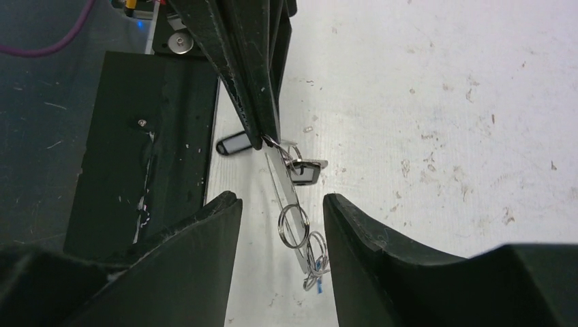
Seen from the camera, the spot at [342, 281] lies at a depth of 10.4 cm.
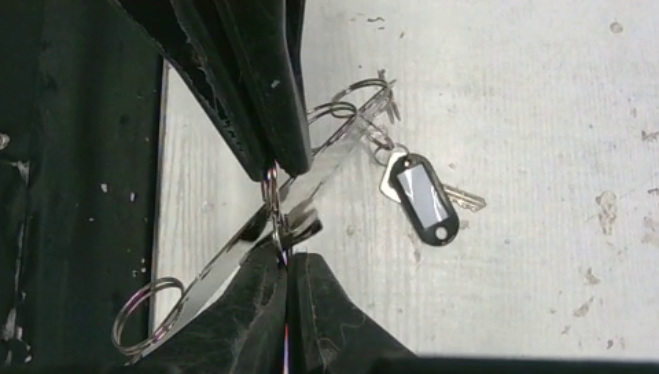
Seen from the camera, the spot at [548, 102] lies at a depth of 31.8 cm.
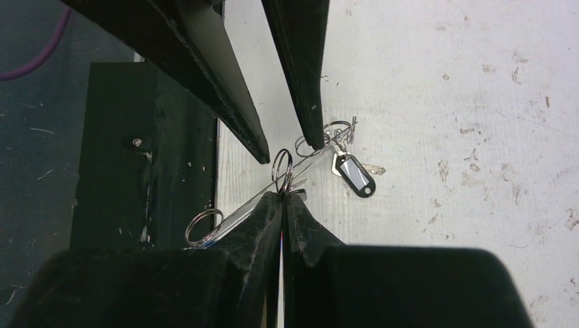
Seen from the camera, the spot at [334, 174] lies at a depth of 29.4 cm.
